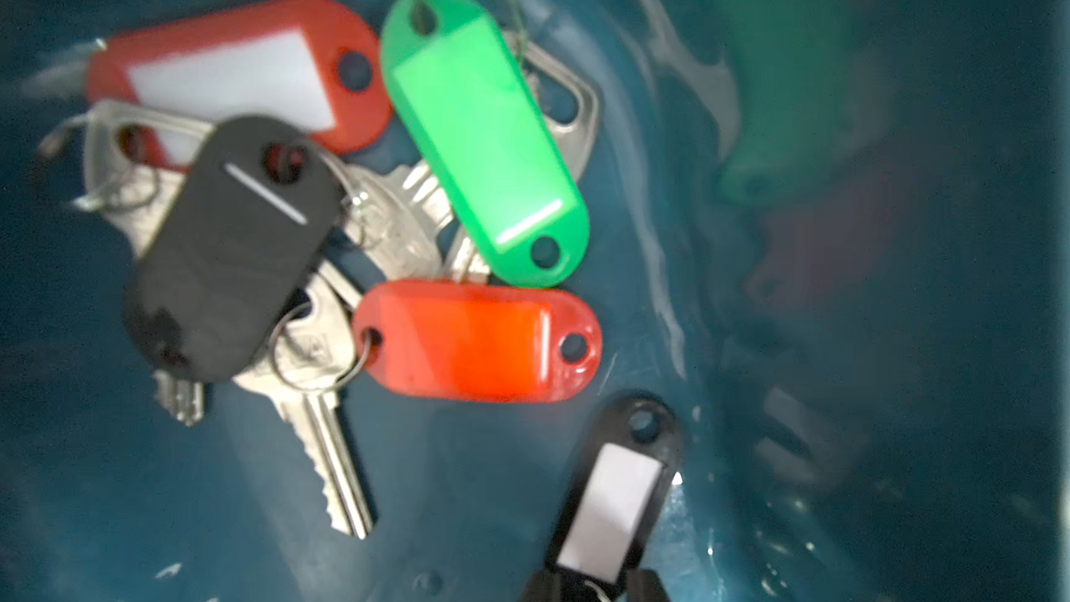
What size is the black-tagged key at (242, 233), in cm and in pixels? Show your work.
Real span ≈ 4.9 cm
Endpoints: (167, 371), (298, 131)
Span in the image = √((298 − 167)² + (371 − 131)²) = 273 px
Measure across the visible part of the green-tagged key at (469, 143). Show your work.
Real span ≈ 2.2 cm
Endpoints: (428, 165), (538, 108)
Span in the image = √((538 − 428)² + (165 − 108)²) = 124 px
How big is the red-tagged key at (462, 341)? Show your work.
Real span ≈ 4.9 cm
Endpoints: (354, 333), (600, 352)
Span in the image = √((600 − 354)² + (352 − 333)²) = 247 px
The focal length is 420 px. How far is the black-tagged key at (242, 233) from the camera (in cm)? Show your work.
Depth = focal length × real span ÷ span in the image = 420 × 4.9 ÷ 273 = 7.5 cm
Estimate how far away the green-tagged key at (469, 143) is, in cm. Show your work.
Depth = focal length × real span ÷ span in the image = 420 × 2.2 ÷ 124 = 7.5 cm
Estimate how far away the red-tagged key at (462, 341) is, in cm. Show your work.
Depth = focal length × real span ÷ span in the image = 420 × 4.9 ÷ 247 = 8.3 cm
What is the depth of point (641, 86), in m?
0.077
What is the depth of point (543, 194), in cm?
7.8
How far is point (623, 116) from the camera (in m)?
0.078
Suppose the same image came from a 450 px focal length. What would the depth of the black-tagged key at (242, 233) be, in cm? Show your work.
Depth = focal length × real span ÷ span in the image = 450 × 4.9 ÷ 273 = 8.1 cm
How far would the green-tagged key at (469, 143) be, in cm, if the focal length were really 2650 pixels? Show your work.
Depth = focal length × real span ÷ span in the image = 2650 × 2.2 ÷ 124 = 47.0 cm
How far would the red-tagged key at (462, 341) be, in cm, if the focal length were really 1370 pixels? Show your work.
Depth = focal length × real span ÷ span in the image = 1370 × 4.9 ÷ 247 = 27.2 cm
